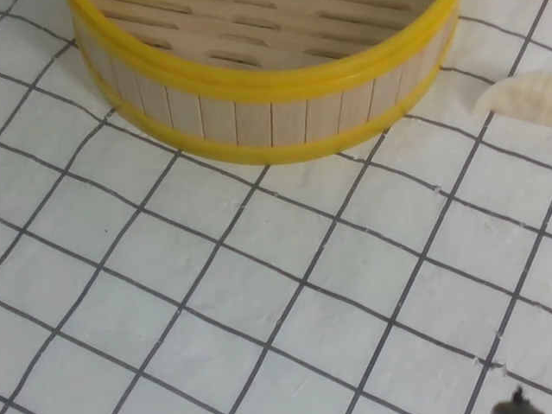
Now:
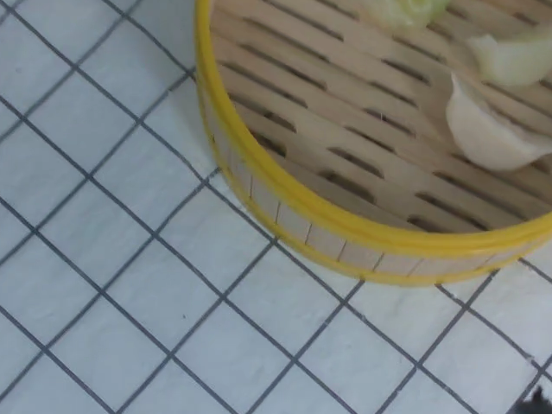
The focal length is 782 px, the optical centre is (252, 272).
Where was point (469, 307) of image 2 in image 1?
[370, 162]
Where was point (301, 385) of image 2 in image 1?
[231, 263]
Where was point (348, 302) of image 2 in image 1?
[259, 185]
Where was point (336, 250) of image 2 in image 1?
[231, 128]
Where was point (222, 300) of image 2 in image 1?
[140, 210]
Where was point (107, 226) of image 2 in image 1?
[18, 176]
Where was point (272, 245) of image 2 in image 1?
[177, 156]
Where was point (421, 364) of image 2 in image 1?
[338, 217]
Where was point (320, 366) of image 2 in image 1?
[245, 243]
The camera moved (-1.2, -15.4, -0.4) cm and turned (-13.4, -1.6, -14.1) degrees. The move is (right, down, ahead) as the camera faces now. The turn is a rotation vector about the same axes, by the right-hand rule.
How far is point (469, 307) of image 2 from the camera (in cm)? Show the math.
Same point in image 1: (370, 162)
Lens distortion: small
Corrected for the turn = (370, 162) rotated by (13.4, 1.6, 14.1) degrees = (448, 4)
Parallax in y = 4 - 307 = -303 px
Pixels from centre = 4 - 272 = -268 px
Depth = (focal length * move down - pixels from centre * move ahead) / parallax = (782 * (-15.4) - (-268) * (-0.4)) / (-303) = (-12042.8 - 107.2) / (-303) = -12150 / (-303) = 40.1 cm
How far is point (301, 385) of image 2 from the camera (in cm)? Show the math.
Same point in image 1: (231, 263)
Lens distortion: small
Corrected for the turn = (231, 263) rotated by (13.4, 1.6, 14.1) degrees = (278, 76)
Parallax in y = 76 - 385 = -309 px
Pixels from centre = 76 - 272 = -196 px
Depth = (focal length * move down - pixels from centre * move ahead) / parallax = (782 * (-15.4) - (-196) * (-0.4)) / (-309) = (-12042.8 - 78.4) / (-309) = -12121.2 / (-309) = 39.2 cm
